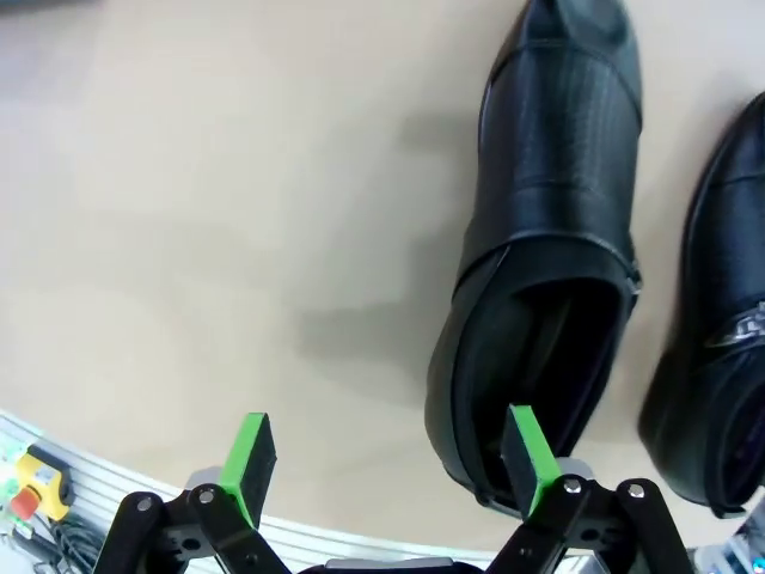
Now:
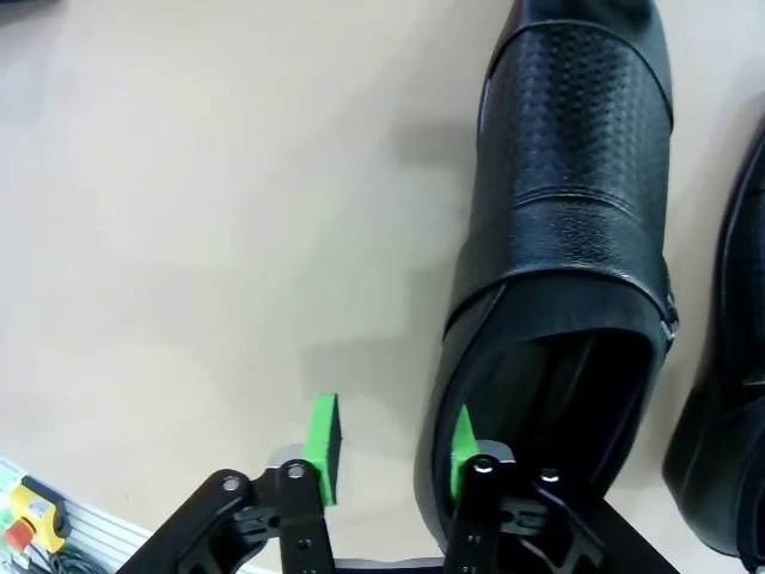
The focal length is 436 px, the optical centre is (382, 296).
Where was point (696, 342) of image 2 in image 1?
[664, 313]
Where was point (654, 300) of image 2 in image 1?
[621, 261]
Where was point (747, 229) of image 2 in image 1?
[709, 216]
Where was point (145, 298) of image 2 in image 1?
[184, 263]
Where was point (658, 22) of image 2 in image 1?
[632, 43]
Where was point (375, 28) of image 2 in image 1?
[399, 37]
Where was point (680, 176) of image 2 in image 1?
[651, 170]
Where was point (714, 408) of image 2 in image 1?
[680, 369]
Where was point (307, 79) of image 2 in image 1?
[340, 78]
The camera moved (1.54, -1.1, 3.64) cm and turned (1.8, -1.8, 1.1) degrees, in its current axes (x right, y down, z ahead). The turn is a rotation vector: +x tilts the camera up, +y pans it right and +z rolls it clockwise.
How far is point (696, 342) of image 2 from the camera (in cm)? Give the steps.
In image 1: (664, 313)
Lens distortion: too large to triangulate
Depth ≈ 19.8 cm
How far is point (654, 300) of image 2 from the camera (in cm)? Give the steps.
In image 1: (621, 261)
Lens distortion: too large to triangulate
Depth ≈ 10.6 cm
